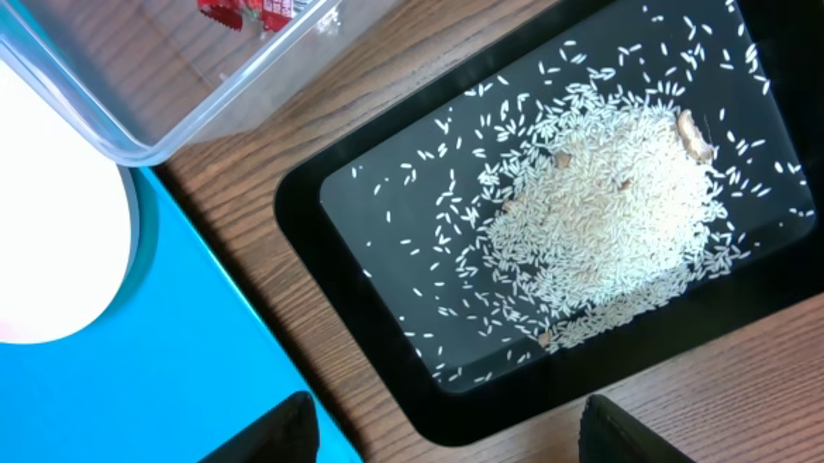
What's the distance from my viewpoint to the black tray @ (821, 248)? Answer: 10.1 inches
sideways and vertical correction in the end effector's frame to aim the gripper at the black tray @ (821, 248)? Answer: 8.4 inches to the right and 1.3 inches down
